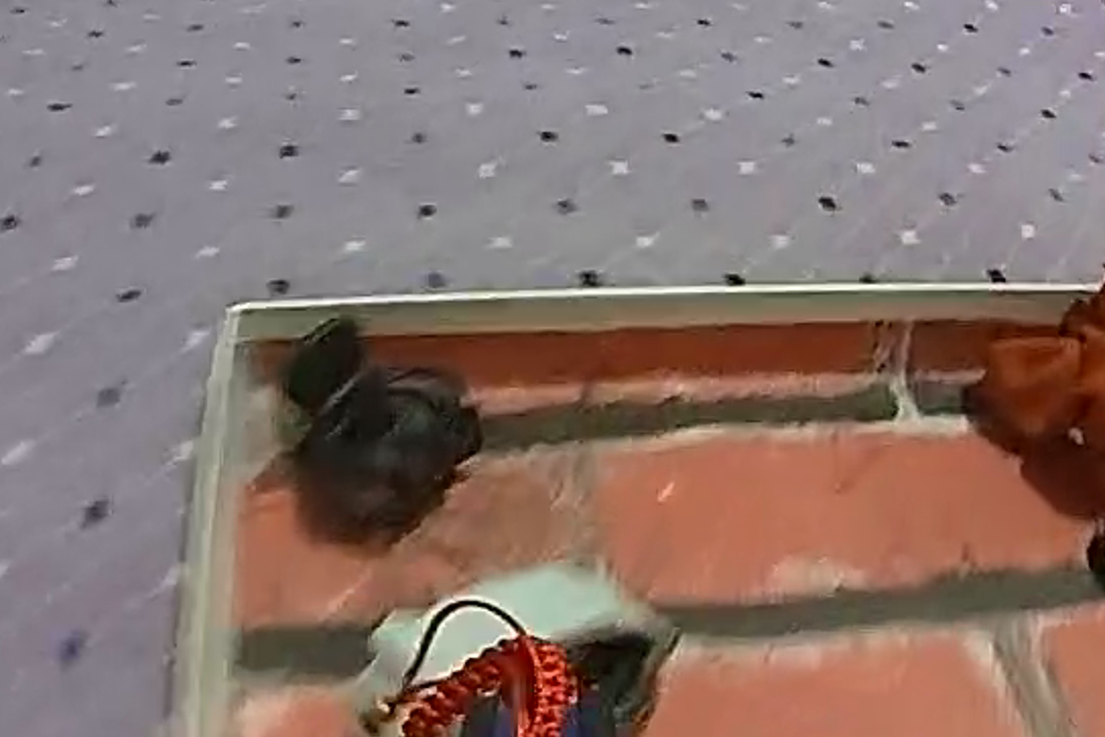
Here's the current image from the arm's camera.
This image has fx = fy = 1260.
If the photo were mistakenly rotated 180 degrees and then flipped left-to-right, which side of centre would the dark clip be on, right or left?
Left.
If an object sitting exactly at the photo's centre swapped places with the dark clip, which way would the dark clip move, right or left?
Right.
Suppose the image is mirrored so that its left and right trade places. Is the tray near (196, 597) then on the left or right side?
Right.
